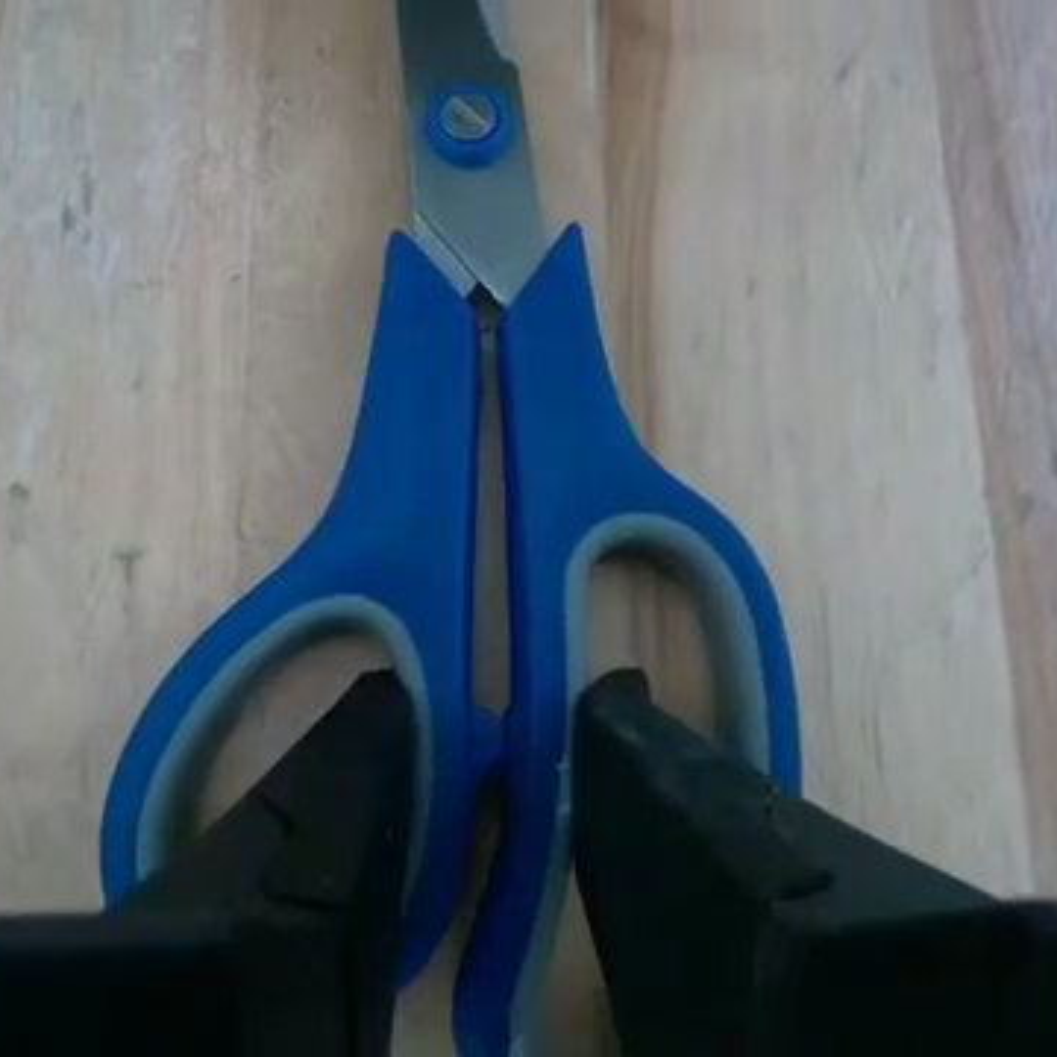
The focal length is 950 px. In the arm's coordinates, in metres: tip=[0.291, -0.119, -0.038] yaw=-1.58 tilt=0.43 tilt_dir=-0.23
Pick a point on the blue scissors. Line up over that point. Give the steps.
Blue scissors: at (471, 629)
Spot straight below the gripper: (477, 704)
Gap right in the image: about -0.004 m
Gap up in the image: about 0.009 m
Image right, in the arm's axes = (cos(yaw), sin(yaw)) = (cos(-1.58), sin(-1.58)) = (-0.009, -1.000)
Image up, in the arm's axes = (-sin(yaw), cos(yaw)) = (1.000, -0.009)
Move = gap right * image right + gap up * image up = -0.004 * (-0.009, -1.000) + 0.009 * (1.000, -0.009) = (0.009, 0.004) m
Target = tip + move = (0.291, -0.119) + (0.009, 0.004) = (0.300, -0.115) m
Length of the move = sqrt(0.009^2 + 0.004^2) = 0.010 m
Lined up already (within 0.02 m)? 0.010 < 0.02, so yes
